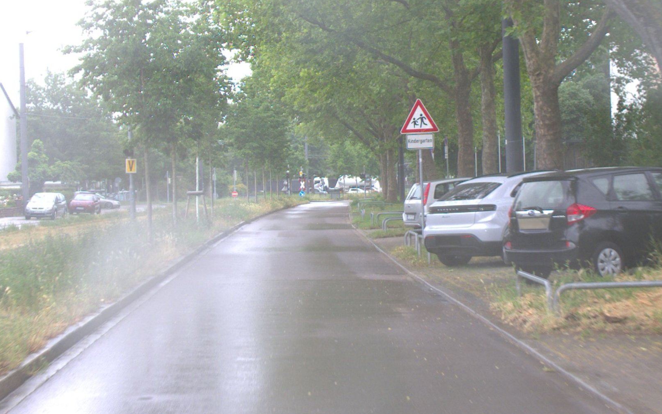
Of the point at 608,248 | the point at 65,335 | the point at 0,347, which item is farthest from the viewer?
the point at 608,248

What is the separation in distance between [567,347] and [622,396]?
2.90 metres

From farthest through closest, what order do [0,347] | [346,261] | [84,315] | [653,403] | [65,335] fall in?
[346,261] → [84,315] → [65,335] → [0,347] → [653,403]

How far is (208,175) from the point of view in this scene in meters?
46.5

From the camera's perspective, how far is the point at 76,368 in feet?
39.4

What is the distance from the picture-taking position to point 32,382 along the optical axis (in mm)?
10912

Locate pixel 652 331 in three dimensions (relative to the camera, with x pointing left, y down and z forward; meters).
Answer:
(-3.05, 1.17, 13.42)

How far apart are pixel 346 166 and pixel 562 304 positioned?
16.8 meters

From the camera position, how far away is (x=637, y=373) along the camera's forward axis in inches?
433

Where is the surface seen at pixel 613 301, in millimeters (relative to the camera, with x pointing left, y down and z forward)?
(-3066, 1020, 15365)

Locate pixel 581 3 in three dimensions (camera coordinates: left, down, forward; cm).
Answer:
(-644, -519, 3634)

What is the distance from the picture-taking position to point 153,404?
1005 cm

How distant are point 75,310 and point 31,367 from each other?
429cm

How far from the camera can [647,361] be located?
11563mm

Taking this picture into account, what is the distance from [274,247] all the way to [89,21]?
6705mm

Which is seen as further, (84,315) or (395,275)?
(395,275)

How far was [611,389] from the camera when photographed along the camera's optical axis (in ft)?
33.7

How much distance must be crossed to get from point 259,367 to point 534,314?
14.4ft

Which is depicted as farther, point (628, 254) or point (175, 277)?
point (175, 277)

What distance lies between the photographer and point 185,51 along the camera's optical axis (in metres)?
31.2

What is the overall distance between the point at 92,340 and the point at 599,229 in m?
7.63

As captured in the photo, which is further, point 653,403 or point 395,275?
point 395,275

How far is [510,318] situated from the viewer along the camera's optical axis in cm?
1589
